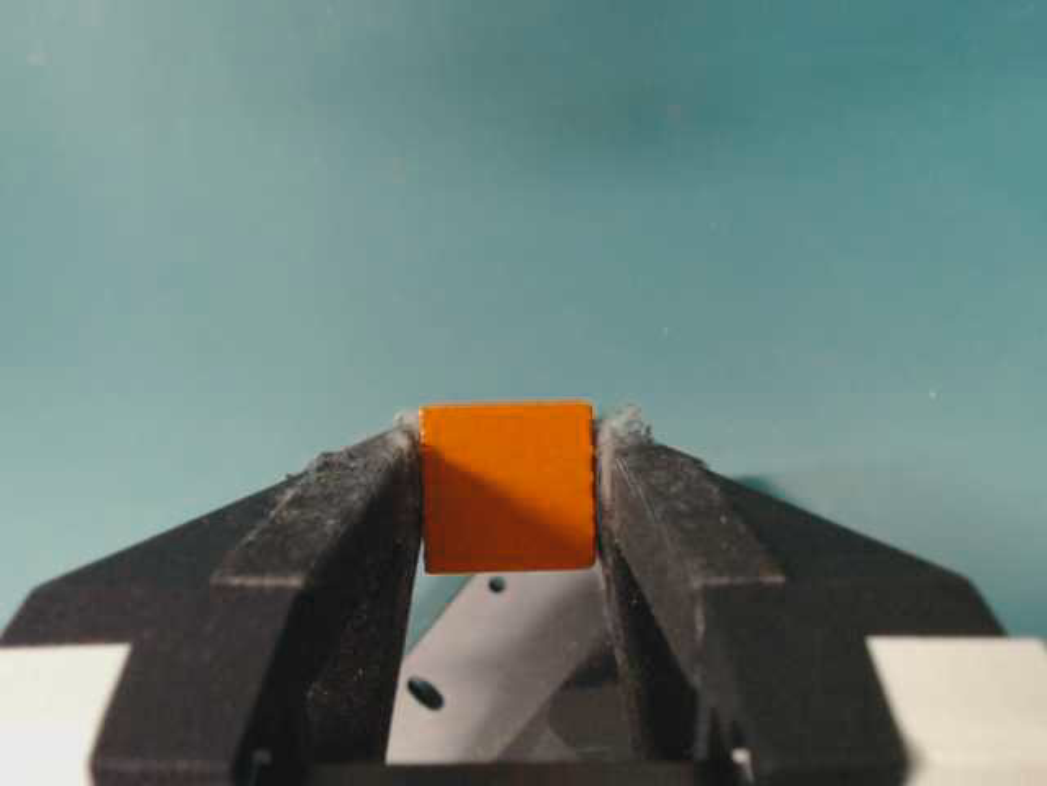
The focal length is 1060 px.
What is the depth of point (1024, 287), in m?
0.295
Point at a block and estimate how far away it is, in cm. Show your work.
Position in the image: (507, 467)
Edge pixels: (424, 489), (592, 484)
Size in the image = √((592 − 424)² + (489 − 484)²) = 168 px
True size ≈ 2.4 cm
Distance = focal length × true size / size in the image = 1060 × 2.4 / 168 = 15.1 cm
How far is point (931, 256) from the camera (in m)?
0.297
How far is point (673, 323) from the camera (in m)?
0.304
